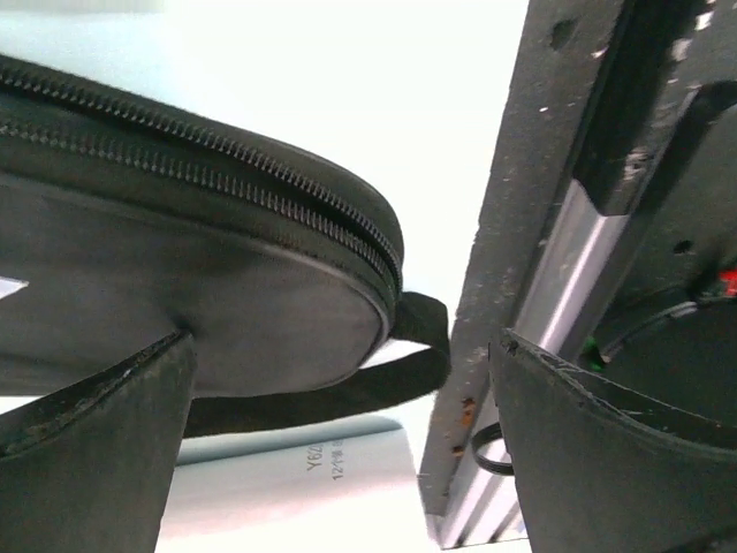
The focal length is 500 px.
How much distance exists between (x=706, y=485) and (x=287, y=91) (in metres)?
0.108

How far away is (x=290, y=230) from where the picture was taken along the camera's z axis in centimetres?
12.8

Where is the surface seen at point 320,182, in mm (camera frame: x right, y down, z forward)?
(-13, -25, 130)

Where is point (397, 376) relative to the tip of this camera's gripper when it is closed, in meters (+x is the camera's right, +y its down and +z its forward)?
(0.019, 0.021, 0.047)

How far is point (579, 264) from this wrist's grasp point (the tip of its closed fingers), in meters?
0.091

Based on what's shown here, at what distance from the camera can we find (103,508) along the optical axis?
0.293 feet

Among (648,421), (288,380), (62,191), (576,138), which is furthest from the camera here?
(288,380)

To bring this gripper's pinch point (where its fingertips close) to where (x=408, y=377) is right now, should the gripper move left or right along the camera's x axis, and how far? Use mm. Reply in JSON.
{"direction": "right", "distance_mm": 23}

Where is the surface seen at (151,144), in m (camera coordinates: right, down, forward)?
(-0.050, -0.030, 0.111)

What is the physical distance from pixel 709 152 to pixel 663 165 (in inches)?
0.44

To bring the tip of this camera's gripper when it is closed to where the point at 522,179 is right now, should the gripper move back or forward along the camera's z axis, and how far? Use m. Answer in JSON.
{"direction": "forward", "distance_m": 0.019}

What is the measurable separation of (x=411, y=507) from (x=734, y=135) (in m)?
0.175

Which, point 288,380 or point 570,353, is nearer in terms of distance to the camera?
point 288,380

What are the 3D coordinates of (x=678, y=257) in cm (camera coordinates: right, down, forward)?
(10.7, -0.7, 17.4)

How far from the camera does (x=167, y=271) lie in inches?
5.17

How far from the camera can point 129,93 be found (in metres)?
0.109

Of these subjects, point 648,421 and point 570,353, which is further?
point 570,353

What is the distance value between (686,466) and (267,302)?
4.24 inches

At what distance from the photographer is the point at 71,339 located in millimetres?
152

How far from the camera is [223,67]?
0.111 m

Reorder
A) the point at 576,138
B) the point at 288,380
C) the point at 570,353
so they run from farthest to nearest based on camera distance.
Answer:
the point at 570,353, the point at 288,380, the point at 576,138

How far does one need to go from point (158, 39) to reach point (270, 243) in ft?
0.171

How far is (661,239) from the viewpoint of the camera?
166 mm

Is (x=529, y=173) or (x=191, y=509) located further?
(x=191, y=509)

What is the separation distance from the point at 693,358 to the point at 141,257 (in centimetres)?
17.2

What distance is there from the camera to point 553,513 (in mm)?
105

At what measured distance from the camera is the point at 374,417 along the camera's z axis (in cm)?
23.6
